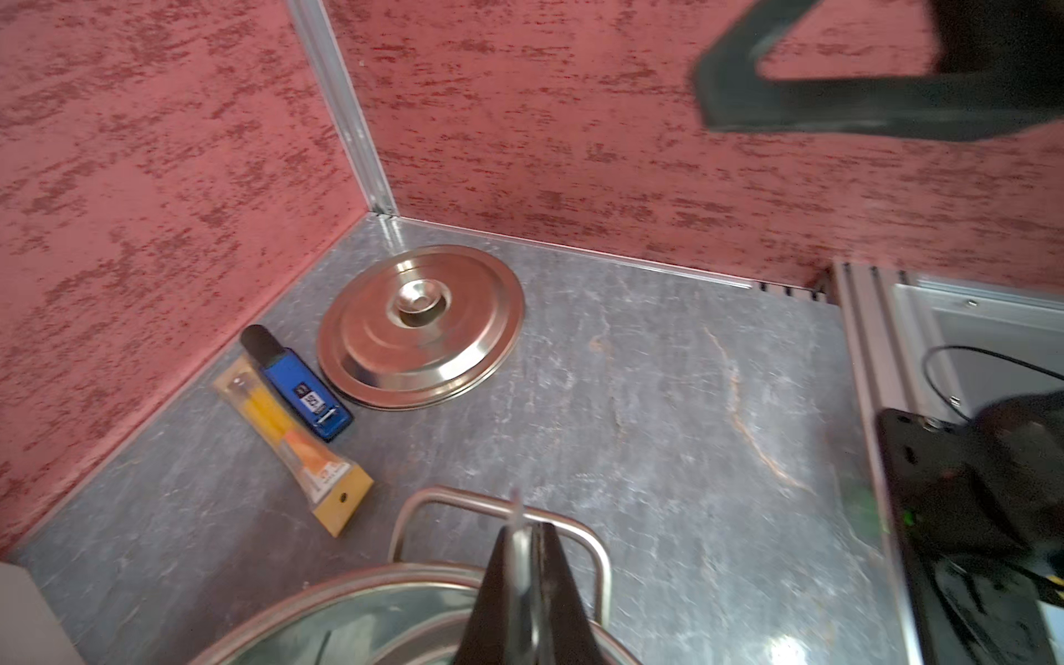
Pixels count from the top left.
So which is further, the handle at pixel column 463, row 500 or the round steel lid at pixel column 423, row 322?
The round steel lid

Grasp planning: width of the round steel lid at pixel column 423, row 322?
~10.3 inches

